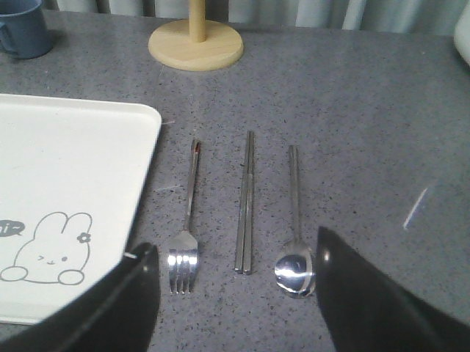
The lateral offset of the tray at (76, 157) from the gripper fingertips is 6.9 in left.
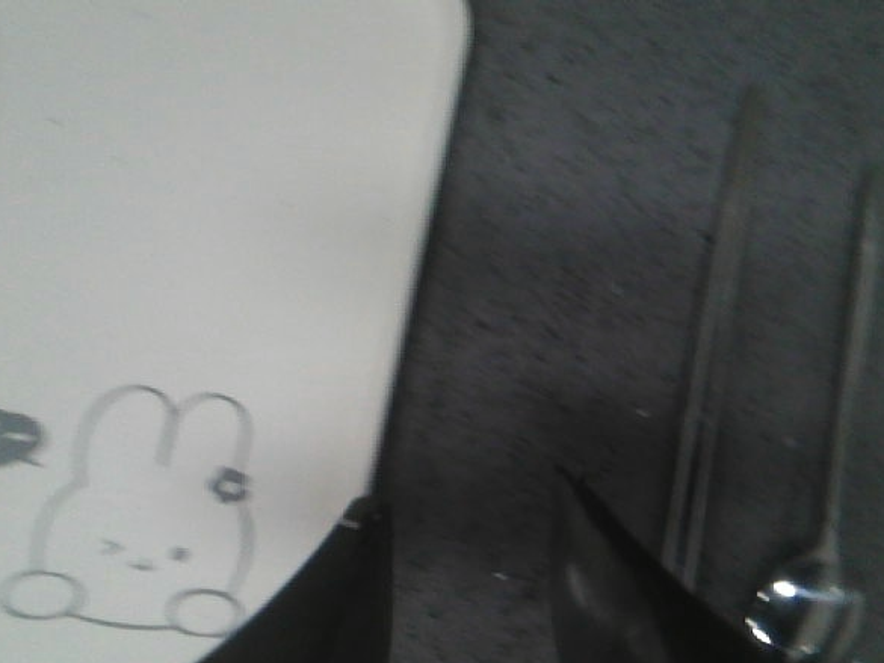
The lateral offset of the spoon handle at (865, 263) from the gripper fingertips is 5.4 in right.
